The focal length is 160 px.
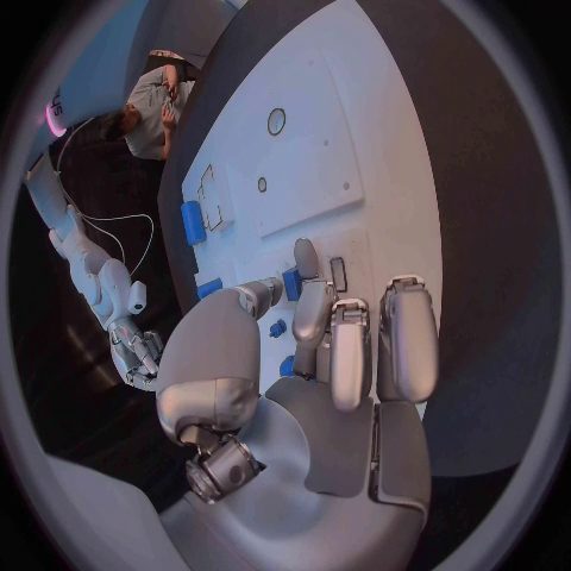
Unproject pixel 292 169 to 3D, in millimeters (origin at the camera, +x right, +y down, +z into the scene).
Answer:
(4, -81, 125)

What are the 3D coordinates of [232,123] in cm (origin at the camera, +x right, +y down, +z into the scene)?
(-6.8, -16.3, 15.4)

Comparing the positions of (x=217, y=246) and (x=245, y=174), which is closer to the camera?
(x=245, y=174)

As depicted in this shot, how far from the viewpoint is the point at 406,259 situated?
3.76 inches

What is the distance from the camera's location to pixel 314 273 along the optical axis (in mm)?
127

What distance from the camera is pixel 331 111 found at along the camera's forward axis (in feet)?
0.302

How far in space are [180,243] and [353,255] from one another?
42.2cm

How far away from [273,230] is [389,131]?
0.119 meters

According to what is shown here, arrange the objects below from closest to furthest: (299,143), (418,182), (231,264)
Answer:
(418,182) → (299,143) → (231,264)

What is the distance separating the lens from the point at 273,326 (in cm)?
18.3

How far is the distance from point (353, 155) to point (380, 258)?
0.209 ft

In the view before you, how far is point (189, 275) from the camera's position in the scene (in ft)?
1.213

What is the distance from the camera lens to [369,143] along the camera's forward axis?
8.8cm

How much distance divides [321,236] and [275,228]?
4.6 cm

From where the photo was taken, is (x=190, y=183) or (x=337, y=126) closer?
(x=337, y=126)

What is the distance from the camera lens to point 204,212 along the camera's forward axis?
8.63 inches

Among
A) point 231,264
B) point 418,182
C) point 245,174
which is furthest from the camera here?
point 231,264

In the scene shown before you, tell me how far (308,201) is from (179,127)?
1.269ft

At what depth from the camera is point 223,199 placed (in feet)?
0.588

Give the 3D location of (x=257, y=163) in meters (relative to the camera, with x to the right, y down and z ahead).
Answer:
(-0.030, -0.101, 0.145)

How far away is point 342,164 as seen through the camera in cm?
10.1

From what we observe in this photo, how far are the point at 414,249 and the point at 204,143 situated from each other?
0.299m

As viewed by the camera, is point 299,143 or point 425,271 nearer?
point 425,271
